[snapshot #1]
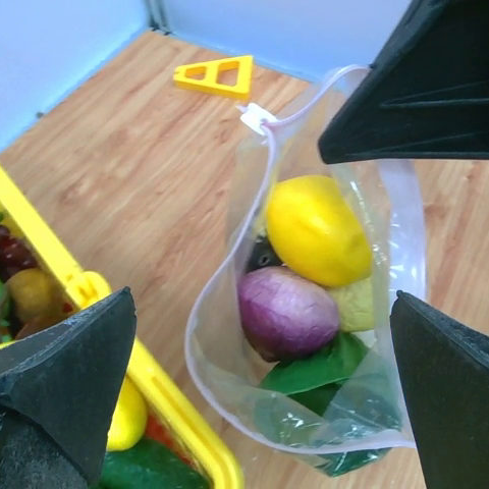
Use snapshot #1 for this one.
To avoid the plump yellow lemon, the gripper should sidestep left.
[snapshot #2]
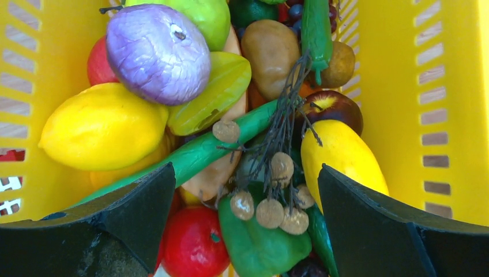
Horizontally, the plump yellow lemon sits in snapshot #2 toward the left.
